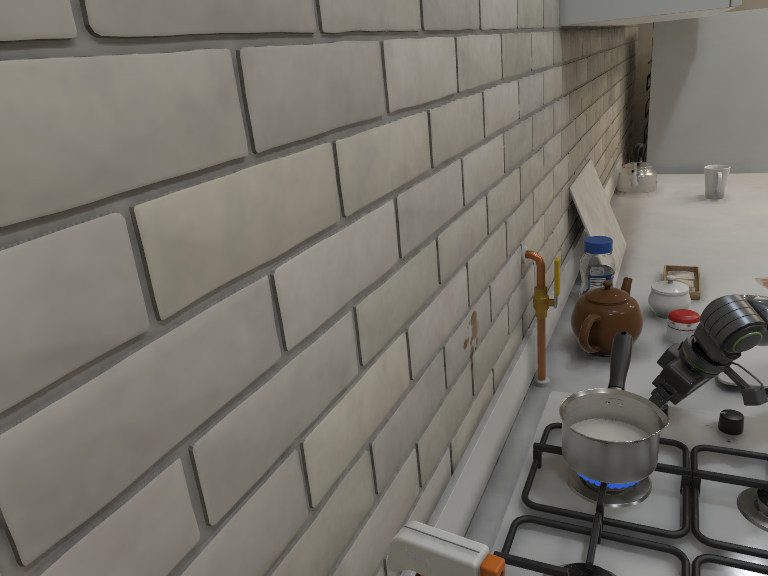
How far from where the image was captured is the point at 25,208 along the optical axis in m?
0.255

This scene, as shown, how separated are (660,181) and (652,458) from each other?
6.971 ft

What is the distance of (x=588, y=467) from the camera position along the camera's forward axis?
2.782 feet

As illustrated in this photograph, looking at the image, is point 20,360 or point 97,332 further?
point 97,332

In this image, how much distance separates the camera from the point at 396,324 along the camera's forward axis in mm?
614

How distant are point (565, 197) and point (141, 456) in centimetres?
135.8

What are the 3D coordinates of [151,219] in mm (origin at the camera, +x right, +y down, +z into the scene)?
(-118, -35, 316)

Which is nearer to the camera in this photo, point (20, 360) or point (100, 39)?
point (20, 360)

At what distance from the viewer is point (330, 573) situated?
0.527 metres

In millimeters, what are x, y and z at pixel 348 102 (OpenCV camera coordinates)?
(-28, -148, 496)

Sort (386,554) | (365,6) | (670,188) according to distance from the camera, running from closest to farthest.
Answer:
(365,6) < (386,554) < (670,188)

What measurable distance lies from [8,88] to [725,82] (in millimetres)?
2998

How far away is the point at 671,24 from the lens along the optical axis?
8.711ft

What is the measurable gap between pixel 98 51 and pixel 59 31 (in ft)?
0.076

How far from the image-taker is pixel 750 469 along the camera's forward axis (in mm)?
904

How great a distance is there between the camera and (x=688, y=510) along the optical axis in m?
0.818

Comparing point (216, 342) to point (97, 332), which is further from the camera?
point (216, 342)

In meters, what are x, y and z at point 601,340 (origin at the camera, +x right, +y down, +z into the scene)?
(0.432, 0.104, 1.234)

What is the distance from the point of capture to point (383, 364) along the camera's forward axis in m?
0.591

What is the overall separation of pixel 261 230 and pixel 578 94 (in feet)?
4.618

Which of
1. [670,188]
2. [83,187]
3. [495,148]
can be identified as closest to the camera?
[83,187]

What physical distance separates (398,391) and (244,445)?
25.2cm

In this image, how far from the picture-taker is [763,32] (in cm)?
253.5
